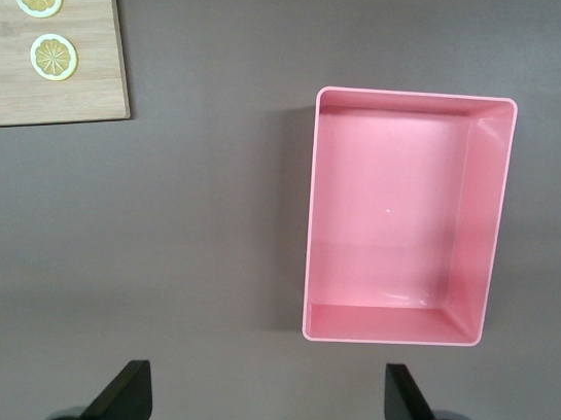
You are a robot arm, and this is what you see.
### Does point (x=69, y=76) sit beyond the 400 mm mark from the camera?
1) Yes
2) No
1

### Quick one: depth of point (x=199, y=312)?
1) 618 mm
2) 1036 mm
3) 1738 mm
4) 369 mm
1

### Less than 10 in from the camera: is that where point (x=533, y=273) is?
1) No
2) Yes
1

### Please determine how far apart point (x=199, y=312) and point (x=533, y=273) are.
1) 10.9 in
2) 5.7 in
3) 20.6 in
3

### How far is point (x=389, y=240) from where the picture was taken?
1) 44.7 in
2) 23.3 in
2

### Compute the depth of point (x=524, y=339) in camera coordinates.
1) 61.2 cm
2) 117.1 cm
1

